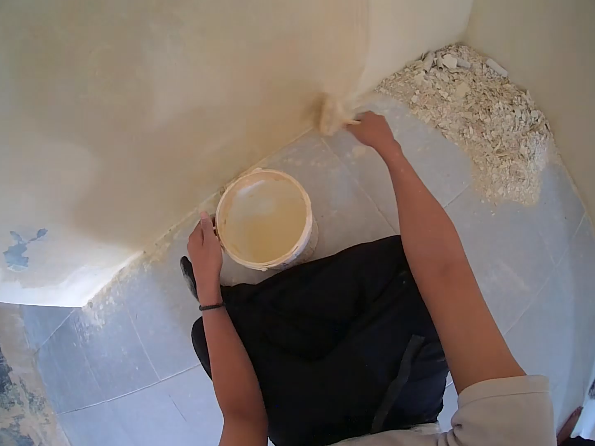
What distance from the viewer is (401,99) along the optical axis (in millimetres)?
644

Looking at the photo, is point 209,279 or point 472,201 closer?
point 209,279

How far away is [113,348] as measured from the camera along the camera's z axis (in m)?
0.632

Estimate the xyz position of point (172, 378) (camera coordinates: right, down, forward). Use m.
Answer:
(-0.367, 0.466, 0.583)

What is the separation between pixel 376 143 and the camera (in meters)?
0.412

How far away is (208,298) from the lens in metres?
0.389

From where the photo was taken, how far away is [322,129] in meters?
0.592

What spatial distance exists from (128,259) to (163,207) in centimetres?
23.7

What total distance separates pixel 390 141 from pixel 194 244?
1.297ft

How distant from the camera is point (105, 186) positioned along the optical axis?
54.0 centimetres

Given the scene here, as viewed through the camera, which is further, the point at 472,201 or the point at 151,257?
the point at 151,257

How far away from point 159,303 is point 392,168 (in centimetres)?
69.7

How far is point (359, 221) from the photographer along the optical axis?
23.99 inches

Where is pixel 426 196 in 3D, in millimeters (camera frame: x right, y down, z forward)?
(195, -39, 348)

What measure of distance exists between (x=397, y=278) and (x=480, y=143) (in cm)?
50.5

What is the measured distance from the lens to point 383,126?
17.29 inches

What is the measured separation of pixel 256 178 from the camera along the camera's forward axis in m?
0.488

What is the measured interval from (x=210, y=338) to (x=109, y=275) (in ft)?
1.913

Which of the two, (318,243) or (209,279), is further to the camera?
(318,243)

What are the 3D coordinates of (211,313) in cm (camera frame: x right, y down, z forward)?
(-14.3, 15.2, 38.7)

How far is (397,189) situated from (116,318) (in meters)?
0.905
